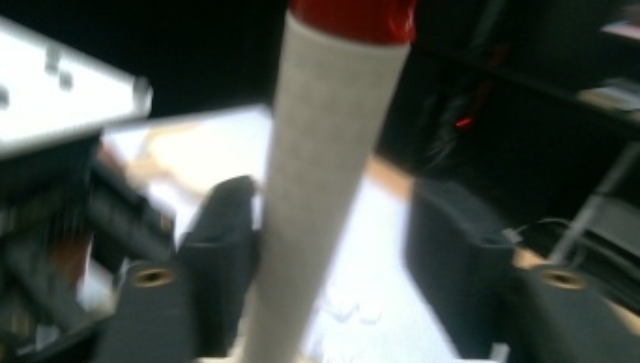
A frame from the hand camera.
The real-world distance between pixel x=633, y=55 and pixel x=431, y=161 is approximately 2.8 ft.
The estimated depth of pixel x=431, y=161 from the camera is 6.8 ft.
Measured from the camera, pixel x=633, y=55 is 4.7 ft away.
The estimated depth of pixel x=552, y=6 from the camera is 5.1 ft.
